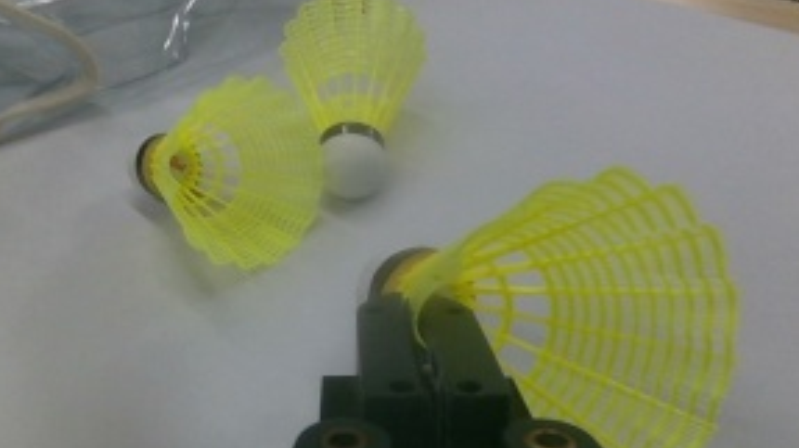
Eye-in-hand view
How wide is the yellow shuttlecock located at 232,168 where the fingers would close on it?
Something like 2.5 inches.
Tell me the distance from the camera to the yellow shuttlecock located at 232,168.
Approximately 9.3 inches.
